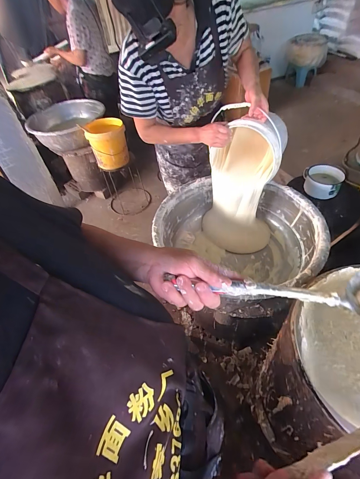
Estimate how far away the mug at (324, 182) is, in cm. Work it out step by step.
Opposite edges: (303, 177), (345, 177)
Actual size ≈ 18.4 cm
Size in the image = 345 - 303 = 42 px
Focal length ≈ 250 px
Depth = focal length · actual size / size in the image = 250 · 18.4 / 42 = 109.5 cm
